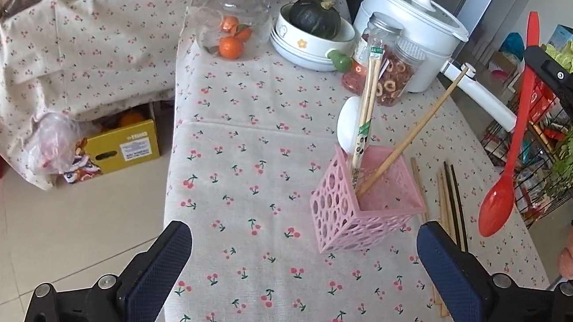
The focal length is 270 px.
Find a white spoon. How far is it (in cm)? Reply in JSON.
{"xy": [352, 124], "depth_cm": 23.0}
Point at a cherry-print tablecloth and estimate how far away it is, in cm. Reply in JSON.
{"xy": [270, 290], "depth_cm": 23.1}
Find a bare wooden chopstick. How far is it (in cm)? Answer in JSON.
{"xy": [416, 131], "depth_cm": 25.3}
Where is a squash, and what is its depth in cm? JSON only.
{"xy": [316, 30], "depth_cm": 44.3}
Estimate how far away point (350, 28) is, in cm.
49.2
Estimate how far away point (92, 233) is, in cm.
43.6
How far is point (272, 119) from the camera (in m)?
0.376
